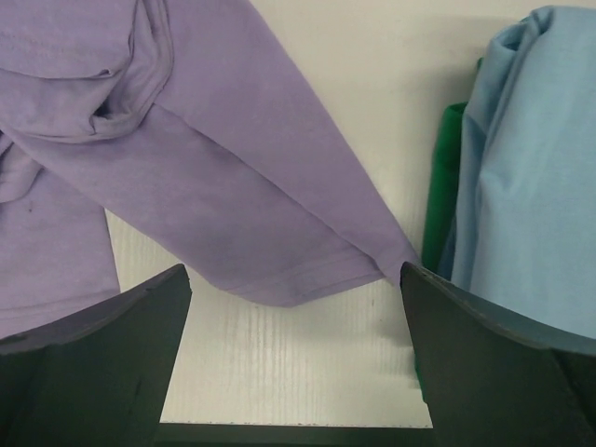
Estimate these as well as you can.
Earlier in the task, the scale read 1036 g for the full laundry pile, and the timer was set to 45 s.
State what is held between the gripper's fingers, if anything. Nothing, the fingers are apart
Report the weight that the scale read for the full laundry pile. The scale read 1036 g for the full laundry pile.
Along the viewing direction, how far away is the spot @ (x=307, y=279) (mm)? Approx. 251 millimetres.
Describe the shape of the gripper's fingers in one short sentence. They are broad and dark, with slanted outer edges that narrow to blunt tips.
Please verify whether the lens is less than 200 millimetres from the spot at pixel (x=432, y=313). Yep.
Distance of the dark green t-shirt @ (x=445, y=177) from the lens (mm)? Approx. 236 millimetres.
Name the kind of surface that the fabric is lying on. A pale, cream-coloured flat surface
